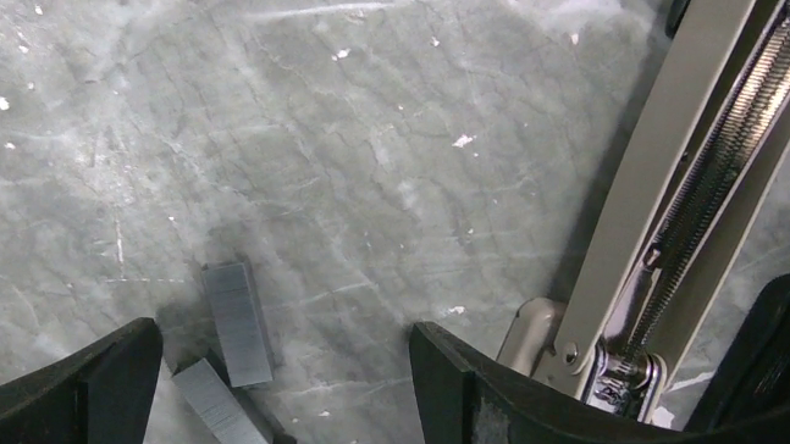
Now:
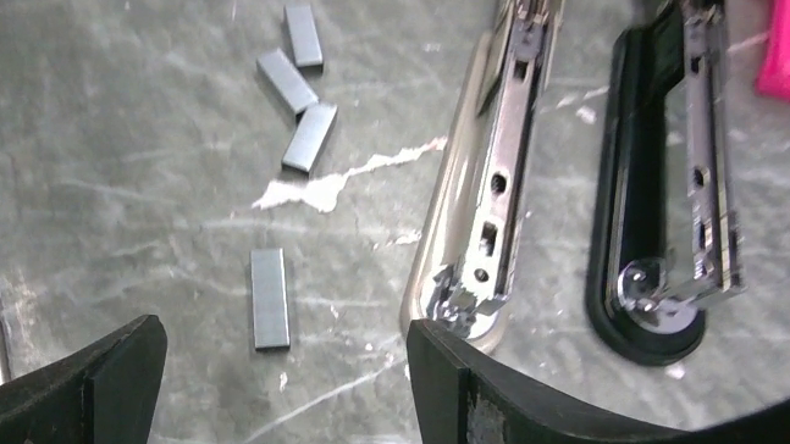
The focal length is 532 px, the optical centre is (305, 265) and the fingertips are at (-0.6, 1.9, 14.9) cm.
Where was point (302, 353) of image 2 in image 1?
out of view
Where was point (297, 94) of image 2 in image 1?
[237, 436]
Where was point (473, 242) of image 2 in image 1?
out of view
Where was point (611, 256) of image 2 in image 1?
out of view
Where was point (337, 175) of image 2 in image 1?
out of view
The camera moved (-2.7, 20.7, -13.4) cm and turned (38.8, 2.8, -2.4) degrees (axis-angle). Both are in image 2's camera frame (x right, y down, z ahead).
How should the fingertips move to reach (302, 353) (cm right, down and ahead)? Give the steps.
Same point in image 1: out of view, so can't triangulate
Estimated depth: about 19.0 cm
Right of the camera = (x - centre x) * depth / focal length = (302 - 305) * 19.0 / 532 = -0.1 cm
Down from the camera = (y - centre y) * depth / focal length = (353 - 265) * 19.0 / 532 = 3.1 cm
From the fingertips = (right, down, depth) - fingertips = (-0.1, 3.1, 19.0) - (-0.6, 1.9, 14.9) = (0.5, 1.2, 4.1) cm
Between the fingers? no
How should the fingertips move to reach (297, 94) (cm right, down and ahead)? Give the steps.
Same point in image 1: (237, 436)
Lens distortion: small
Without the rotation = (237, 436) rotated by (-38.8, -2.8, 2.4) degrees = (125, 1072)
Shift in y = 1072 - 94 = 978 px
Pixels from centre = 1072 - 265 = 807 px
Depth = (focal length * move down - pixels from centre * move ahead) / shift = (532 * 20.7 - 807 * (-13.4)) / 978 = (11012.4 - (-10813.8)) / 978 = 21826.2 / 978 = 22.3 cm
Right of the camera = (x - centre x) * depth / focal length = (297 - 305) * 22.3 / 532 = -0.3 cm
Down from the camera = (y - centre y) * depth / focal length = (94 - 265) * 22.3 / 532 = -7.2 cm
From the fingertips = (right, down, depth) - fingertips = (-0.3, -7.2, 22.3) - (-0.6, 1.9, 14.9) = (0.3, -9.1, 7.4) cm
Between the fingers? no
